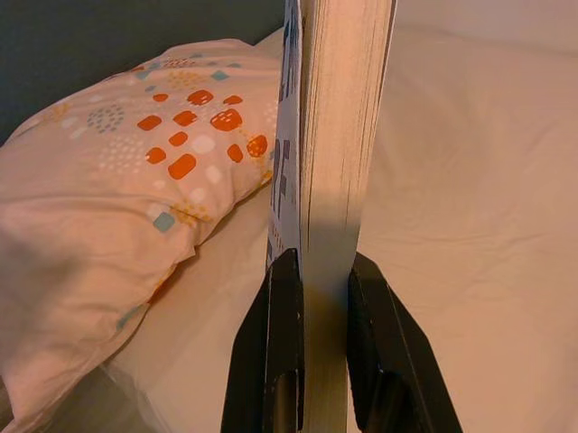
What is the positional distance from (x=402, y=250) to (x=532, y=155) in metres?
0.25

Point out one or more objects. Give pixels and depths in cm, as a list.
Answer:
- book [334,126]: 8.3 cm

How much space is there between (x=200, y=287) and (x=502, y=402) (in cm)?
34.0

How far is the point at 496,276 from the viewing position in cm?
40.4

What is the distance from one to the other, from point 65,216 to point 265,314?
412 mm

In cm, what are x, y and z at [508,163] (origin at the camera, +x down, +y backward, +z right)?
(-6.9, -51.0, 30.5)

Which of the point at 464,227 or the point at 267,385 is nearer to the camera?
the point at 267,385

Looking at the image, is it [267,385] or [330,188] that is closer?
[267,385]

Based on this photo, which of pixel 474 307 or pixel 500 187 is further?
pixel 500 187

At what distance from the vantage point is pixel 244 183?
0.50m

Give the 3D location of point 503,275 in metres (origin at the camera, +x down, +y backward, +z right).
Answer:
(0.068, -0.403, 0.235)

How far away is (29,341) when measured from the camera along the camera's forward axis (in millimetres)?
368

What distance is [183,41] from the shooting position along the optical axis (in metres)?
0.73

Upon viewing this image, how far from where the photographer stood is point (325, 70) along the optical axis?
8.1cm

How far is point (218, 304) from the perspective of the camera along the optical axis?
448mm

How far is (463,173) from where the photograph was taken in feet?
1.68

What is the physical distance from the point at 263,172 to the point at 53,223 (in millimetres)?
263

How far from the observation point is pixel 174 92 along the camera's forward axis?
523 mm
